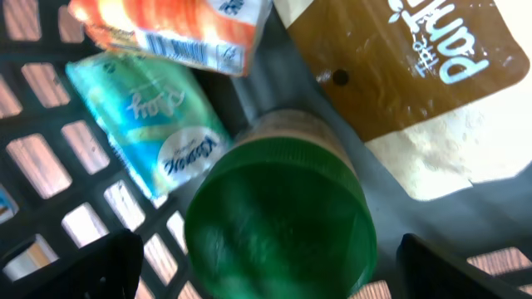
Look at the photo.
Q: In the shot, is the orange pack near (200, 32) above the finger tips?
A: Yes.
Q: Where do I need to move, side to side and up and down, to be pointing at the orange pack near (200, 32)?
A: Left 2.7 cm / up 6.7 cm.
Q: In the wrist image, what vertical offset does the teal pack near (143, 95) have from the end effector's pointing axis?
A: Up 3.9 cm.
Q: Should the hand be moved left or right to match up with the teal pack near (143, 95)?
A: Left.
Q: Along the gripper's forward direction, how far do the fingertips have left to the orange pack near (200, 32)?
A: 5.0 cm.
